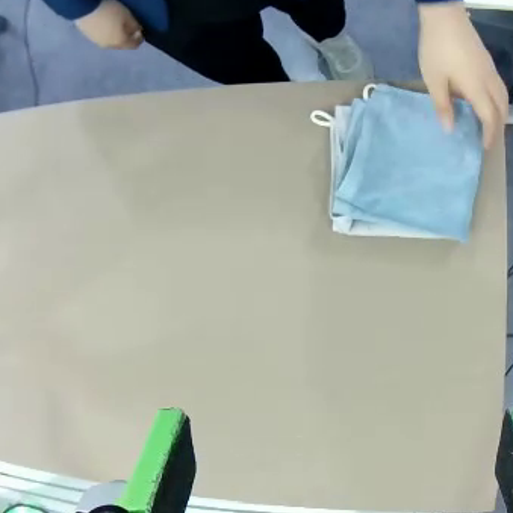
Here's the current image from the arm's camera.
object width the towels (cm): 20
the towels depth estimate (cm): 70
